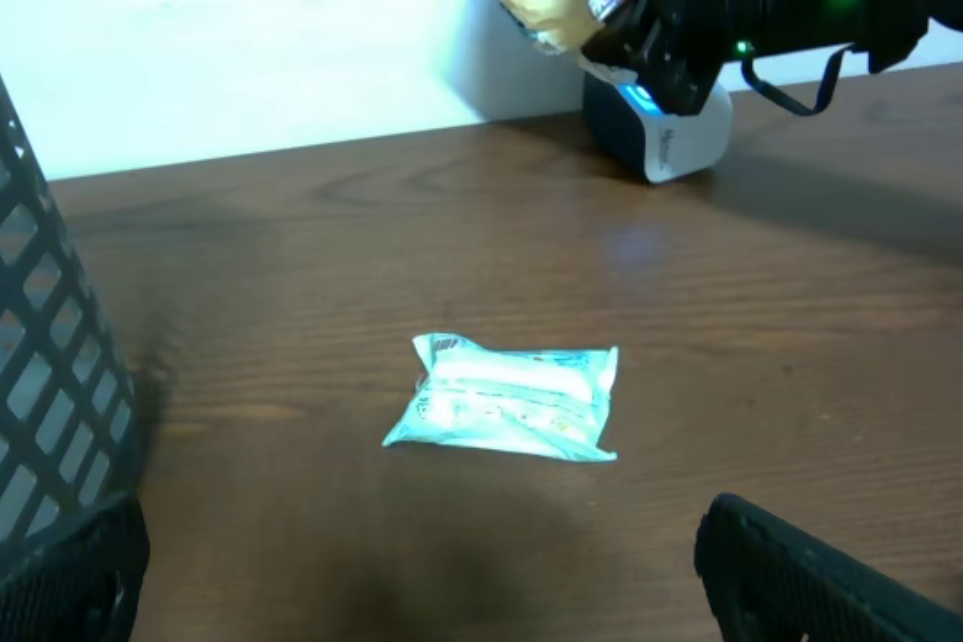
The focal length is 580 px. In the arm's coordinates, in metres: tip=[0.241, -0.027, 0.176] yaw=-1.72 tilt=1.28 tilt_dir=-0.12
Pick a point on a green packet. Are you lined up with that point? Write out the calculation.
Green packet: at (514, 402)
Where the gripper would land if lowered vertically: below the image
Error right in the image ≈ 0.040 m
Error up in the image ≈ 0.157 m
Image right, in the arm's axes = (cos(yaw), sin(yaw)) = (cos(-1.72), sin(-1.72)) = (-0.149, -0.989)
Image up, in the arm's axes = (-sin(yaw), cos(yaw)) = (0.989, -0.149)
Move = error right * image right + error up * image up = 0.040 * (-0.149, -0.989) + 0.157 * (0.989, -0.149) = (0.149, -0.063) m
Goal = tip + move = (0.241, -0.027) + (0.149, -0.063) = (0.390, -0.090) m
Distance to move = sqrt(0.149^2 + (-0.063)^2) = 0.162 m
Lined up (within 0.02 m)? 0.162 >= 0.02, so no
